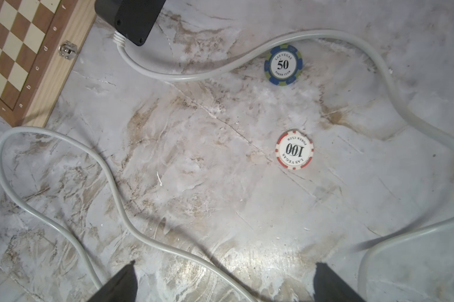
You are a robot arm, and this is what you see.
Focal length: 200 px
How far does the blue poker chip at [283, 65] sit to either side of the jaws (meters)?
Right 0.060 m.

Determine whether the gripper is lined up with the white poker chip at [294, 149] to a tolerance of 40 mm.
No.

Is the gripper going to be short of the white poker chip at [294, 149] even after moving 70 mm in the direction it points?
Yes.

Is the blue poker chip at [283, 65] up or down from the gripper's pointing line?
Up.

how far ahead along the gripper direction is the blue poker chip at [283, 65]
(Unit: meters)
0.173 m.

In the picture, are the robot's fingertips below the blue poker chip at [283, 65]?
Yes.

